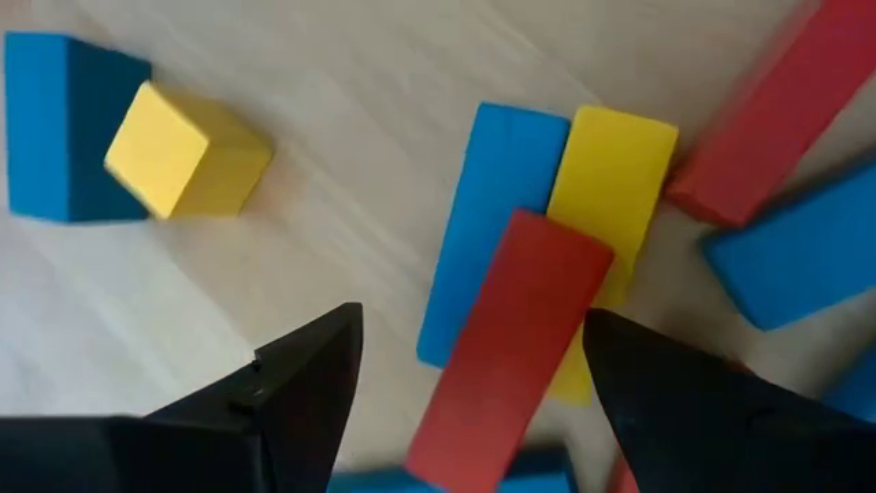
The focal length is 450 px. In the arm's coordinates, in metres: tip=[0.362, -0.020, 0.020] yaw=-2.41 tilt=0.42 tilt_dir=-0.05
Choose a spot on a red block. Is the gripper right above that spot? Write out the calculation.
Red block: at (549, 269)
Going straight down, the gripper lands at: (485, 325)
Gap right in the picture ≈ 0.016 m
Gap up in the picture ≈ 0.015 m
Picture right, in the arm's axes = (cos(yaw), sin(yaw)) = (cos(-2.41), sin(-2.41)) = (-0.744, -0.668)
Picture up, in the arm's axes = (-sin(yaw), cos(yaw)) = (0.668, -0.744)
Move = gap right * picture right + gap up * picture up = 0.016 * (-0.744, -0.668) + 0.015 * (0.668, -0.744) = (-0.002, -0.022) m
Target = tip + move = (0.362, -0.020) + (-0.002, -0.022) = (0.360, -0.042) m
Distance to move = sqrt((-0.002)^2 + (-0.022)^2) = 0.022 m
Lined up (within 0.02 m)? 0.022 >= 0.02, so no
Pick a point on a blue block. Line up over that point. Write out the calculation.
Blue block: at (74, 81)
Going straight down, the gripper lands at: (485, 325)
Gap right in the picture ≈ -0.134 m
Gap up in the picture ≈ 0.073 m
Picture right, in the arm's axes = (cos(yaw), sin(yaw)) = (cos(-2.41), sin(-2.41)) = (-0.744, -0.668)
Picture up, in the arm's axes = (-sin(yaw), cos(yaw)) = (0.668, -0.744)
Move = gap right * picture right + gap up * picture up = -0.134 * (-0.744, -0.668) + 0.073 * (0.668, -0.744) = (0.148, 0.035) m
Target = tip + move = (0.362, -0.020) + (0.148, 0.035) = (0.510, 0.015) m
Distance to move = sqrt(0.148^2 + 0.035^2) = 0.152 m
Lined up already (within 0.02 m)? 0.152 >= 0.02, so no
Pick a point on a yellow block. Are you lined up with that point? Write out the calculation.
Yellow block: at (186, 156)
Going straight down, the gripper lands at: (485, 325)
Gap right in the picture ≈ -0.087 m
Gap up in the picture ≈ 0.046 m
Picture right, in the arm's axes = (cos(yaw), sin(yaw)) = (cos(-2.41), sin(-2.41)) = (-0.744, -0.668)
Picture up, in the arm's axes = (-sin(yaw), cos(yaw)) = (0.668, -0.744)
Move = gap right * picture right + gap up * picture up = -0.087 * (-0.744, -0.668) + 0.046 * (0.668, -0.744) = (0.095, 0.024) m
Target = tip + move = (0.362, -0.020) + (0.095, 0.024) = (0.457, 0.004) m
Distance to move = sqrt(0.095^2 + 0.024^2) = 0.098 m
Lined up (within 0.02 m)? 0.098 >= 0.02, so no
